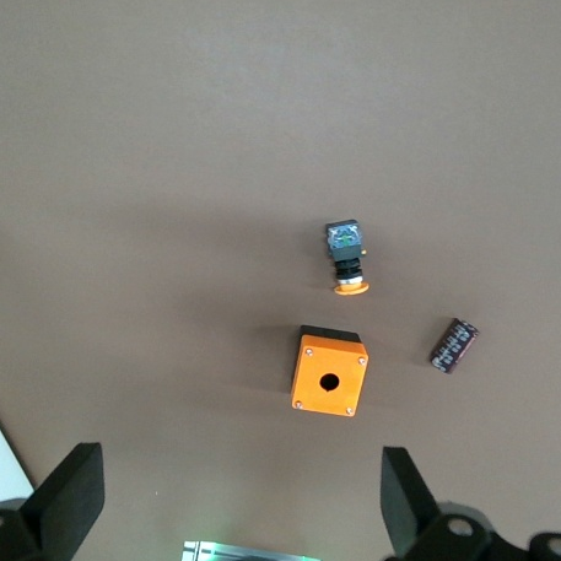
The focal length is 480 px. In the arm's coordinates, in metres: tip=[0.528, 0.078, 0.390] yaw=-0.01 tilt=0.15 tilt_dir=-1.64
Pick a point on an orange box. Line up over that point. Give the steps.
Orange box: pixel (333, 356)
Spot straight below the gripper: (267, 248)
Offset right in the image ≈ 0.070 m
Offset up in the image ≈ -0.109 m
Image right, in the arm's axes = (cos(yaw), sin(yaw)) = (cos(-0.01), sin(-0.01)) = (1.000, -0.010)
Image up, in the arm's axes = (-sin(yaw), cos(yaw)) = (0.010, 1.000)
Move = offset right × image right + offset up × image up = 0.070 × (1.000, -0.010) + (-0.109) × (0.010, 1.000) = (0.069, -0.110) m
Target = tip + move = (0.528, 0.078) + (0.069, -0.110) = (0.597, -0.032) m
Distance to move = √(0.069² + (-0.110)²) = 0.130 m
Lined up to begin with (within 0.02 m)? 0.130 ≥ 0.02, so no
